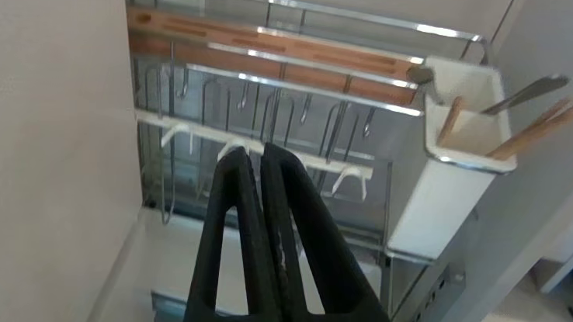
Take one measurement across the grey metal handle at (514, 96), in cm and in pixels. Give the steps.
Physical span ≈ 8.2 cm
Edges: (481, 110), (567, 76)
Span in pixels = √((567 − 481)² + (110 − 76)²) = 92 px
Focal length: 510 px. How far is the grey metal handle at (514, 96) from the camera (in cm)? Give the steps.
Depth = focal length × physical span / span in pixels = 510 × 8.2 / 92 = 45.5 cm
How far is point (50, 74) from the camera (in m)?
0.299
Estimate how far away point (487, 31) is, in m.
0.697
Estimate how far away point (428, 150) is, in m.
0.453
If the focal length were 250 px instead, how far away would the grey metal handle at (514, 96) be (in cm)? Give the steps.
Depth = focal length × physical span / span in pixels = 250 × 8.2 / 92 = 22.3 cm
